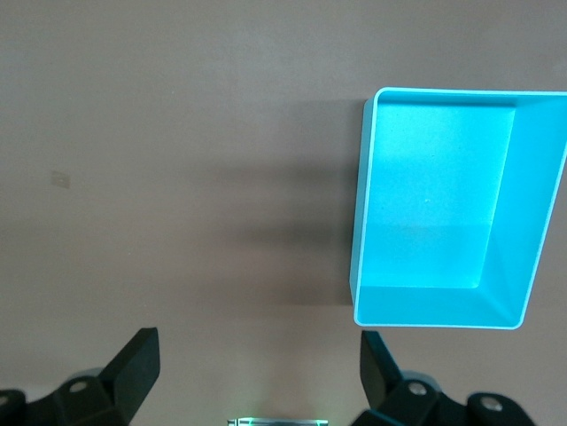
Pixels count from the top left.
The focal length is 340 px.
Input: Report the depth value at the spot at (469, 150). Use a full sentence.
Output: The spot at (469, 150) sits 514 mm from the camera.
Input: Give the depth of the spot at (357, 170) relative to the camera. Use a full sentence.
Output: The estimated depth of the spot at (357, 170) from the camera is 526 mm.
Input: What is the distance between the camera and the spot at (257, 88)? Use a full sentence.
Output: The camera is separated from the spot at (257, 88) by 494 mm.
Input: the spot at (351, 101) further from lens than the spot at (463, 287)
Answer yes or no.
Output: No.
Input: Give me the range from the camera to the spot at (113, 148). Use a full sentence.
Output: The z-distance from the camera to the spot at (113, 148) is 520 mm.
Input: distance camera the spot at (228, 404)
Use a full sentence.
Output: The distance between the lens and the spot at (228, 404) is 660 mm.
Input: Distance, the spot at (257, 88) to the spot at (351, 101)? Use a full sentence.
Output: A straight line from the spot at (257, 88) to the spot at (351, 101) would be 138 mm long.
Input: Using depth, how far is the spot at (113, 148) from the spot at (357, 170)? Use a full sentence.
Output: In the real scene, the spot at (113, 148) and the spot at (357, 170) are separated by 374 mm, point to point.
